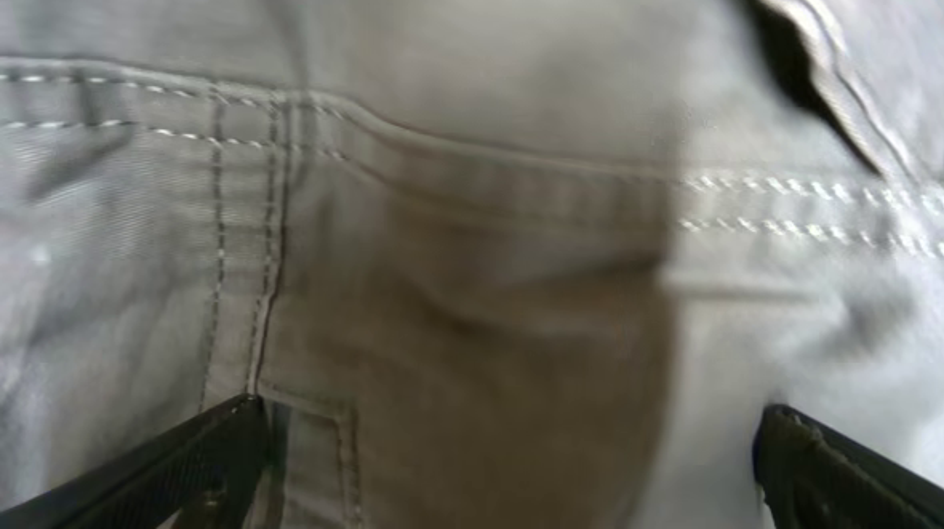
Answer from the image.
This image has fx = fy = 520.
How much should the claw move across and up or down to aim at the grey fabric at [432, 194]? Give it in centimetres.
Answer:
Move 1.5 cm to the left and 3.6 cm up.
